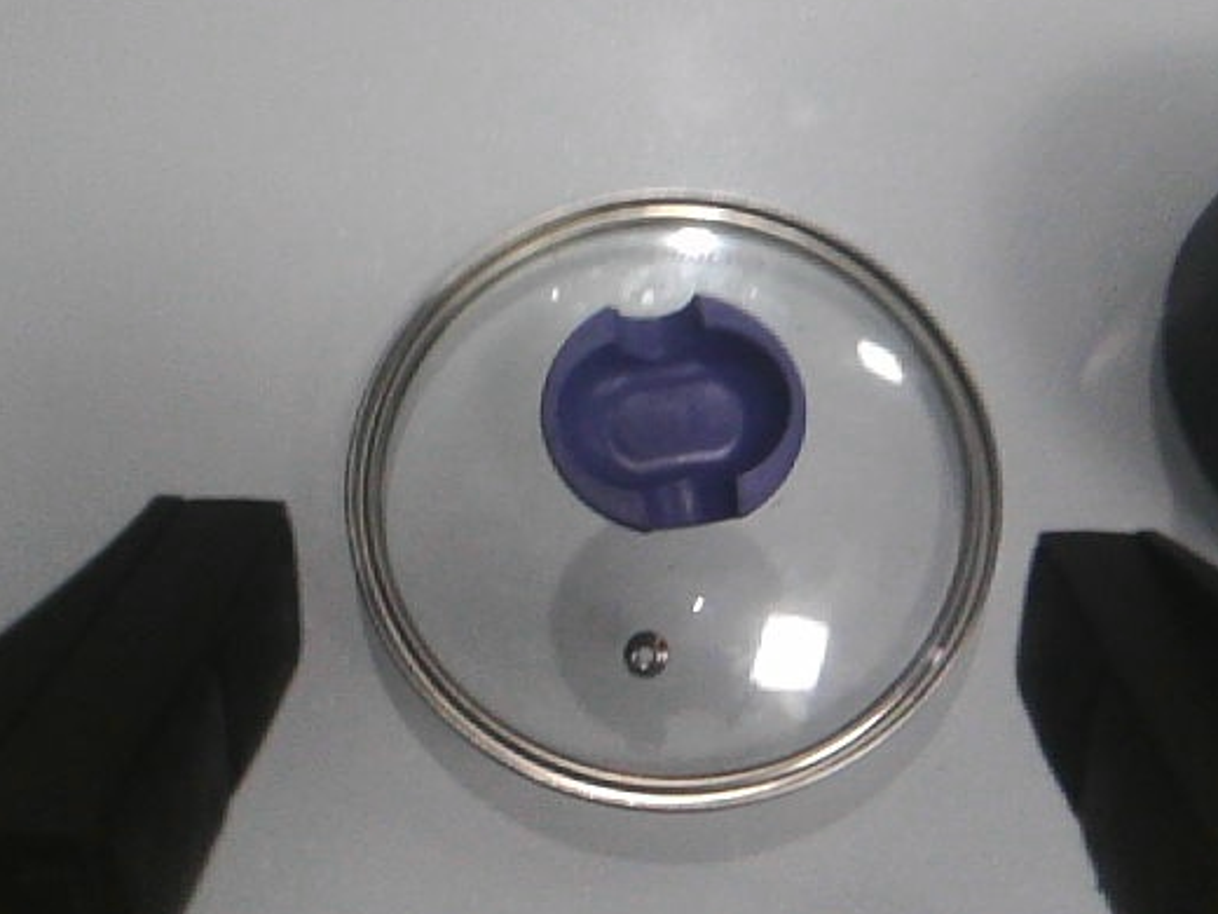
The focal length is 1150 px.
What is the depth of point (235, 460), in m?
0.316
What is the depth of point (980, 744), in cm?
28.5
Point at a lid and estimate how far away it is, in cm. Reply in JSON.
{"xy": [675, 493], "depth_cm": 25.9}
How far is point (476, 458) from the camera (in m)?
0.317
